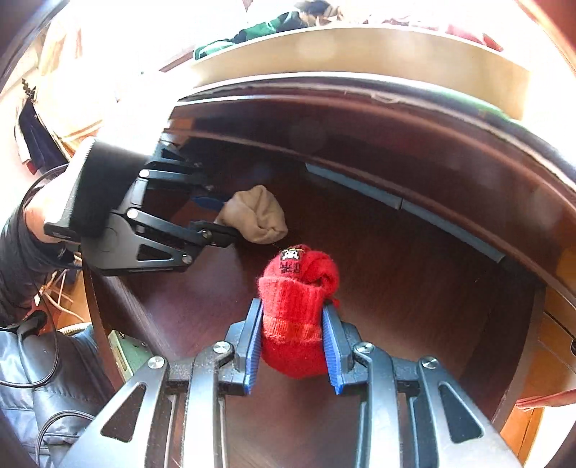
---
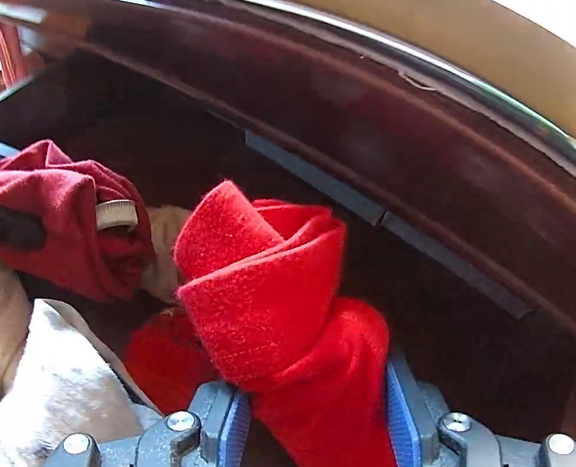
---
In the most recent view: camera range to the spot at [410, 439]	70 millimeters
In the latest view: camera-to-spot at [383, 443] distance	98 millimeters
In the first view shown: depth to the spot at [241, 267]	222 millimeters
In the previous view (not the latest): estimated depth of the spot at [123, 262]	138 millimeters
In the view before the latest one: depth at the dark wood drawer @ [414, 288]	161 millimeters
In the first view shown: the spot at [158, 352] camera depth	189 millimeters
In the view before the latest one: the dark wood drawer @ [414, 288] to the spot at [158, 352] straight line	261 millimeters
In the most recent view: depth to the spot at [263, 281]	87 millimeters
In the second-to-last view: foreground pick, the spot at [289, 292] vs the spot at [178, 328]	The spot at [289, 292]
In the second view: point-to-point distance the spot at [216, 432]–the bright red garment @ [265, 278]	39 millimeters
